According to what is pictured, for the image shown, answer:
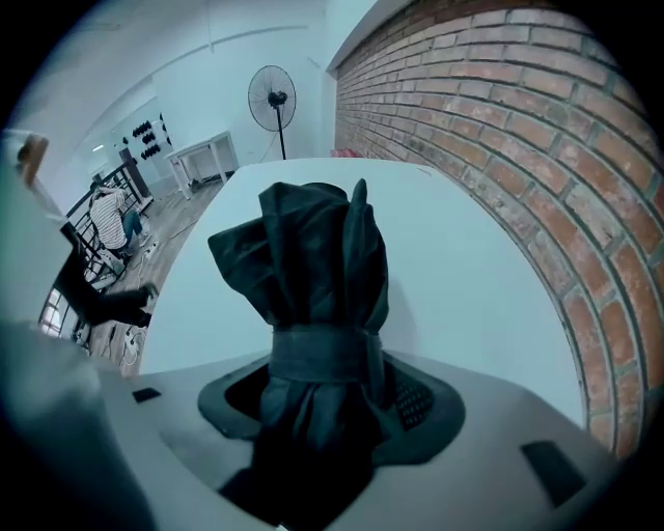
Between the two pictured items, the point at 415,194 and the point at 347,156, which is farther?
the point at 347,156

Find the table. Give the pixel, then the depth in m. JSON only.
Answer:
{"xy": [476, 271], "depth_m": 0.168}

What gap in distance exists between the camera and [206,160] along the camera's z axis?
1.699 meters

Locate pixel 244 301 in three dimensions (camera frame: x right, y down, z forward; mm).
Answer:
(-87, 31, 141)

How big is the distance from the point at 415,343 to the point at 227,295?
187mm

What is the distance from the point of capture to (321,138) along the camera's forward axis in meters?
1.849

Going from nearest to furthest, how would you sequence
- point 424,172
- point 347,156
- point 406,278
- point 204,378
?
point 204,378, point 406,278, point 424,172, point 347,156

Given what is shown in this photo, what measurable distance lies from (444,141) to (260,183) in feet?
1.714

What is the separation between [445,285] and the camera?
0.155 m

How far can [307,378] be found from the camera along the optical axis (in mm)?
74

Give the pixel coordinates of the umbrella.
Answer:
(310, 259)

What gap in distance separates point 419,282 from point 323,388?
5.51 inches

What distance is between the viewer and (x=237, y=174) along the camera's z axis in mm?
323

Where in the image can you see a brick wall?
(538, 136)

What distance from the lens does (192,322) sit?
0.125 metres

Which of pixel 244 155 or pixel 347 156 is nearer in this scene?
pixel 347 156

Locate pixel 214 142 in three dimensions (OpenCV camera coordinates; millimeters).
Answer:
(-1364, -1465, 1250)

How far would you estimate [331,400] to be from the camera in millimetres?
69

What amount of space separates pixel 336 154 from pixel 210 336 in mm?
1408

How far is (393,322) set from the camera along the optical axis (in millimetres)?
133
